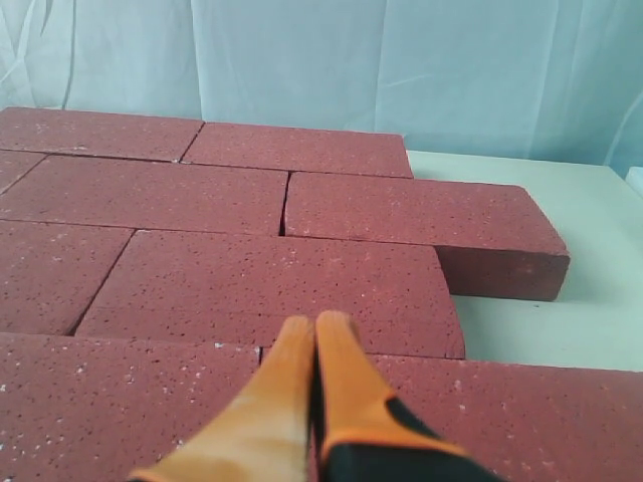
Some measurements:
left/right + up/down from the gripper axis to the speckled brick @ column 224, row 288 left 0.062 metres; down 0.089 metres
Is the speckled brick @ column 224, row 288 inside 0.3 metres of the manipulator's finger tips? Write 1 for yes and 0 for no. 1
